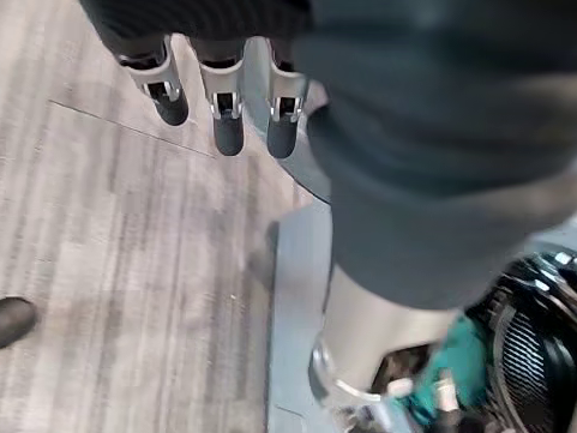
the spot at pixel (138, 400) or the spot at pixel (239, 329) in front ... the spot at pixel (138, 400)
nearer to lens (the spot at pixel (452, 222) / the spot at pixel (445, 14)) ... the spot at pixel (445, 14)
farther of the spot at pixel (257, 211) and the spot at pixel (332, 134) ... the spot at pixel (257, 211)
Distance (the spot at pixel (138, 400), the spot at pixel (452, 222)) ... 614 mm
